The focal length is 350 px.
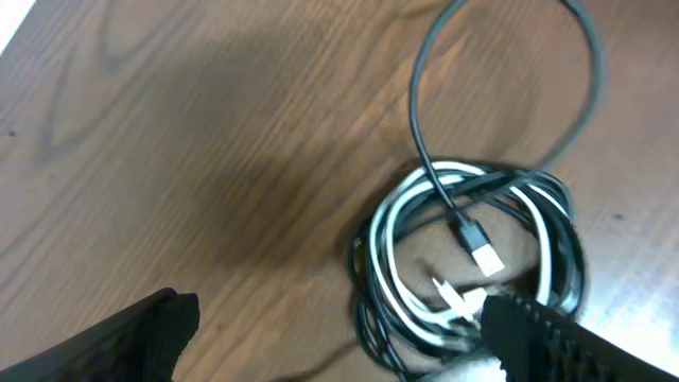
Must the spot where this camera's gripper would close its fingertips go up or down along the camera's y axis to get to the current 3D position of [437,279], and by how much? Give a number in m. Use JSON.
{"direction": "down", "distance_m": 0.021}

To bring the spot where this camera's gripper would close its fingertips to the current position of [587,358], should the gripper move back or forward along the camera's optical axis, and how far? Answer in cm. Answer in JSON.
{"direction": "back", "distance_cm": 3.1}

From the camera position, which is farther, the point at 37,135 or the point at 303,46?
the point at 37,135

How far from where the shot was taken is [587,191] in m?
0.206

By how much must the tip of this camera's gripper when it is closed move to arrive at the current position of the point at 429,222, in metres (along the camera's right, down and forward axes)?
(0.056, -0.014, 0.122)

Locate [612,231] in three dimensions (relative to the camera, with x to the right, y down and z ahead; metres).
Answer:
(0.159, 0.024, 0.201)

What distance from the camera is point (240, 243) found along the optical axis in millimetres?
241

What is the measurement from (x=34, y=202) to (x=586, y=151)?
0.408m

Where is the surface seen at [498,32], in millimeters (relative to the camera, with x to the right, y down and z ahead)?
(104, -106, 228)

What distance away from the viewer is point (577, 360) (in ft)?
0.216

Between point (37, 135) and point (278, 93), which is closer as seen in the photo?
point (278, 93)

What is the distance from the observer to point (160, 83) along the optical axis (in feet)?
0.889

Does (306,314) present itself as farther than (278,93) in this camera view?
No

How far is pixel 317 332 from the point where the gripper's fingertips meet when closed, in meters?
0.142

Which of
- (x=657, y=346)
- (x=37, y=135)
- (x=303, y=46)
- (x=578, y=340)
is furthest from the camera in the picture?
(x=37, y=135)

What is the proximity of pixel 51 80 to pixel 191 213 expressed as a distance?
0.183m

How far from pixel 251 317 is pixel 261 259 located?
4.0cm

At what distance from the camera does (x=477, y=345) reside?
19.2cm

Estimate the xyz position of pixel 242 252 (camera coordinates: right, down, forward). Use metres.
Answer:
(-0.070, 0.042, 0.240)

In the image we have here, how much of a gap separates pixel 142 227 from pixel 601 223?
12.14 inches

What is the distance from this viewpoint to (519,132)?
21.8 cm

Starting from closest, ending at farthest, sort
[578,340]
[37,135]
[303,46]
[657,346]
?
1. [578,340]
2. [657,346]
3. [303,46]
4. [37,135]

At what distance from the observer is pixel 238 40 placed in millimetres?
263

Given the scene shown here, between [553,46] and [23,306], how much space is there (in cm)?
43.0

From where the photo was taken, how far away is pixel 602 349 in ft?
0.216

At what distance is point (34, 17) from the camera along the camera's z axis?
304 millimetres

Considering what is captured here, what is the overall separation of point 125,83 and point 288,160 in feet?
0.514
